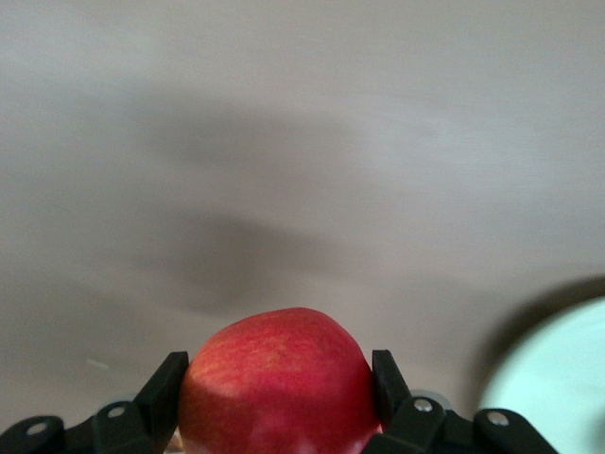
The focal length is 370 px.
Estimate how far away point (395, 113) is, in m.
0.257
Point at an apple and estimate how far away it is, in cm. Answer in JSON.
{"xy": [278, 382], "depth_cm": 12.5}
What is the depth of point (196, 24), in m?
0.252
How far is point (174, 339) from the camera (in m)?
0.310
